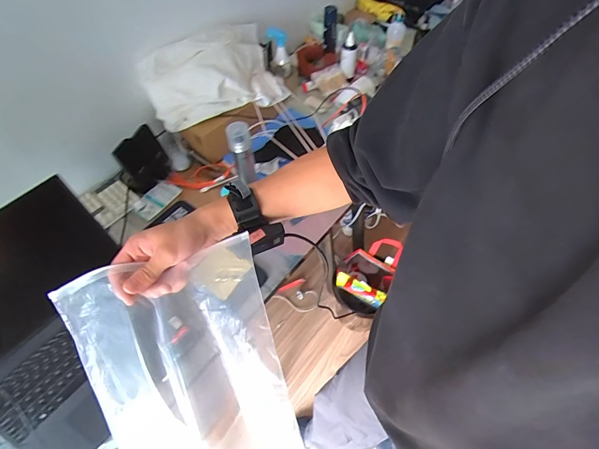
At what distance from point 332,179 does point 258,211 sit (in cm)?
11.0

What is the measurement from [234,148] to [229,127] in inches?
1.97

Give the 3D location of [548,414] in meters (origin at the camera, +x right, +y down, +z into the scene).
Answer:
(0.159, 0.121, 0.223)

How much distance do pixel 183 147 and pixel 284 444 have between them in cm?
111.9

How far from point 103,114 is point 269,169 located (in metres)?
0.568

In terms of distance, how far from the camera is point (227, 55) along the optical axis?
41.47 inches

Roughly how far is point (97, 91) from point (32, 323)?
676 millimetres

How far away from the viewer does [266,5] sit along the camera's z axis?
1.078 m

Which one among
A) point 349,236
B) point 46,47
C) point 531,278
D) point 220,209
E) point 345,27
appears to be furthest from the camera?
point 349,236

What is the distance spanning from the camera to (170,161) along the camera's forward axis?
1.079m

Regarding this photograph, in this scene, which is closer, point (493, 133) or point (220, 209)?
point (493, 133)

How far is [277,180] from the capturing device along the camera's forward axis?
475 millimetres

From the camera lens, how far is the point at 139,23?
0.793 meters

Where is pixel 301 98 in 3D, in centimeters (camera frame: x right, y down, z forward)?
(0.8, -44.1, 122.3)

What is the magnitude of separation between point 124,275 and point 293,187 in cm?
23.7

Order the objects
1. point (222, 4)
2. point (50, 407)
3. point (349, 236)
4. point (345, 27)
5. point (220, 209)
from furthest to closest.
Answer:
point (349, 236)
point (345, 27)
point (222, 4)
point (50, 407)
point (220, 209)

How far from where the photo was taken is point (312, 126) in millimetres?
1119

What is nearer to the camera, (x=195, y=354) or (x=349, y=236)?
(x=195, y=354)

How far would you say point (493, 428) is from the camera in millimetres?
277

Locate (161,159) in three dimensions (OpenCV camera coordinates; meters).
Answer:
(-0.406, -0.192, 1.037)

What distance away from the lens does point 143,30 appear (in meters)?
0.830

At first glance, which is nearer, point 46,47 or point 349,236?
point 46,47

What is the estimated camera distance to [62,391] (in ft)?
2.174
